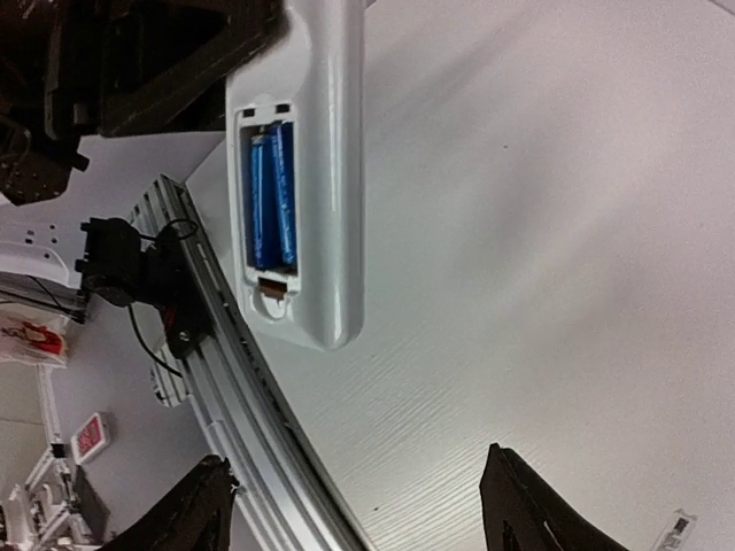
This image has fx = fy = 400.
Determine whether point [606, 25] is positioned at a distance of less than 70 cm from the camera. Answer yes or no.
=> Yes
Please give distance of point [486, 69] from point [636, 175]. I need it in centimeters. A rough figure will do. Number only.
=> 20
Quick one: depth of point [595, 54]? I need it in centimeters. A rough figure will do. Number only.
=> 33
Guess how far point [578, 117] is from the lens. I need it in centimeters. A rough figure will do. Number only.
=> 32
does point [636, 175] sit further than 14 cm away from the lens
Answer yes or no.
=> Yes
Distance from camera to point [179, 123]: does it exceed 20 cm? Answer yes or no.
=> No
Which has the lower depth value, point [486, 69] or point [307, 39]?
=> point [307, 39]
